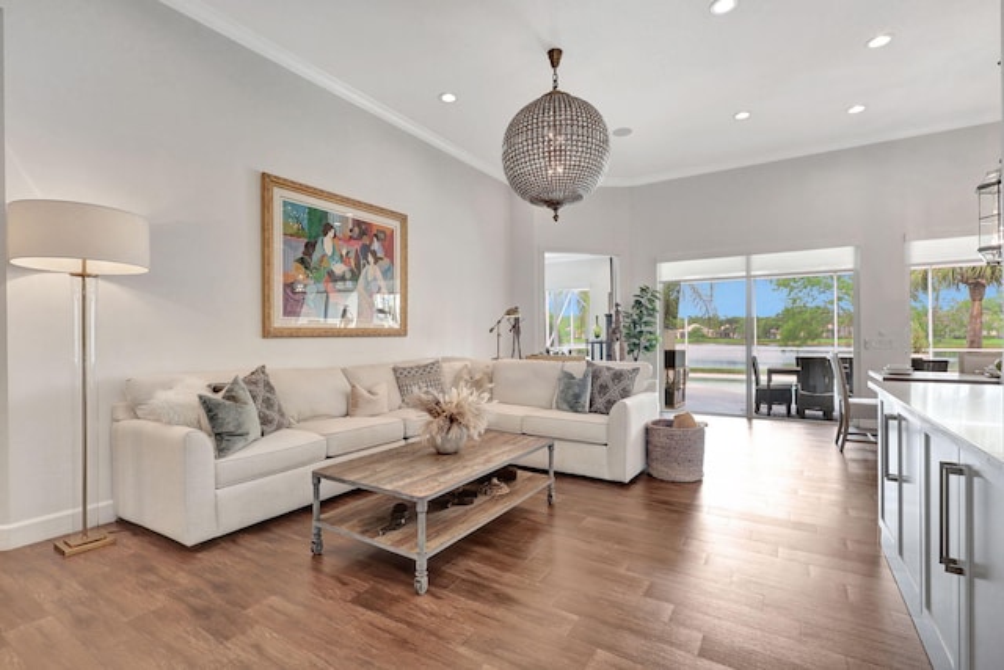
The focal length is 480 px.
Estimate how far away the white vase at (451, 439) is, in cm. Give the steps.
Opposite edges: (433, 449), (467, 432)
True span ≈ 21.8 cm
Span in pixels = √((467 − 433)² + (449 − 432)²) = 38 px
Depth = focal length × true span ÷ span in pixels = 480 × 21.8 ÷ 38 = 275.4 cm
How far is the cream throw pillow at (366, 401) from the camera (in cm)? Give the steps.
Opposite edges: (349, 399), (388, 399)
True span ≈ 32.5 cm
Span in pixels = 388 − 349 = 39 px
Depth = focal length × true span ÷ span in pixels = 480 × 32.5 ÷ 39 = 400.0 cm
